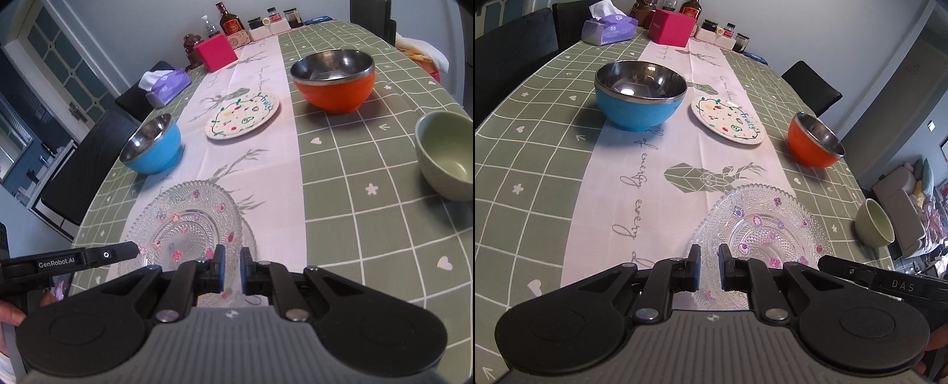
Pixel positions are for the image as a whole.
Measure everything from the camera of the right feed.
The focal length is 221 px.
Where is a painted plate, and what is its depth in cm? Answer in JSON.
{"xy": [725, 121], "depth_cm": 38.3}
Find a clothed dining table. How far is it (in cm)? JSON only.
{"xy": [548, 165], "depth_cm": 19.6}
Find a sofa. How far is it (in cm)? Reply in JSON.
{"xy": [901, 200], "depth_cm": 179.5}
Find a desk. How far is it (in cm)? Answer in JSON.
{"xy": [534, 177], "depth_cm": 18.0}
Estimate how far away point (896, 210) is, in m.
1.85
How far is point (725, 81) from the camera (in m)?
0.54
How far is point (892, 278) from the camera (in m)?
0.12
